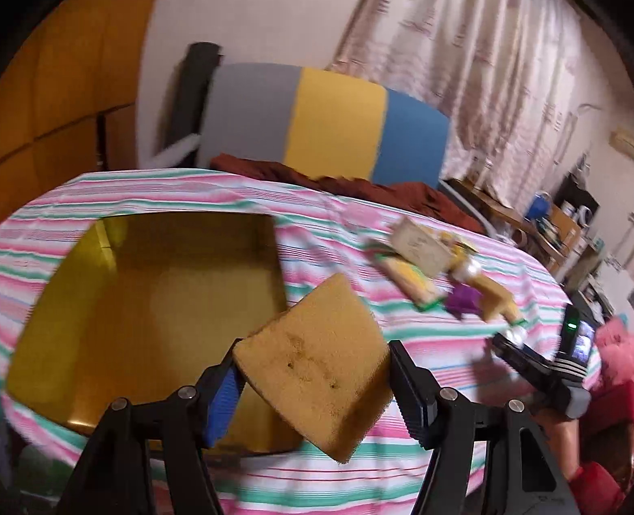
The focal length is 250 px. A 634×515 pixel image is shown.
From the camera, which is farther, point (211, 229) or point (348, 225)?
point (348, 225)

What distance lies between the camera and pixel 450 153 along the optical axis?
3.934ft

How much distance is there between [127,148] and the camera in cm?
94.2

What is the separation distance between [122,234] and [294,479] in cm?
36.1

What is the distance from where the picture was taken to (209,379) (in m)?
0.077

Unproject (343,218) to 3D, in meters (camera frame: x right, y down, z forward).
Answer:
(0.049, -0.072, 0.454)

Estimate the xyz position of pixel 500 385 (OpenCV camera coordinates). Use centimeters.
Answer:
(24.3, 16.3, 22.8)

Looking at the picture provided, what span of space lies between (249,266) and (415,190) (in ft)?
2.072

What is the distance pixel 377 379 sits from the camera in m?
0.096

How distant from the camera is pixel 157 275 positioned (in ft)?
0.859

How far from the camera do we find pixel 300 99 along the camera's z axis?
2.850 feet

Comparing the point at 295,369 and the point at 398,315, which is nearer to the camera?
the point at 295,369

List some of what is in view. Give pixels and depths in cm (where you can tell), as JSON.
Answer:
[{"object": "flat tan sponge", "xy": [318, 366], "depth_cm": 9.4}, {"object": "open yellow box", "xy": [55, 318]}, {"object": "pink cushion", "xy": [618, 358]}]

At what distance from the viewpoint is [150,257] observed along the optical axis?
11.09 inches

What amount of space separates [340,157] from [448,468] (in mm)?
1071

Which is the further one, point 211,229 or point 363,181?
point 363,181

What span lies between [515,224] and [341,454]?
1.423 metres

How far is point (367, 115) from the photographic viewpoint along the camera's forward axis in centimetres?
92.7
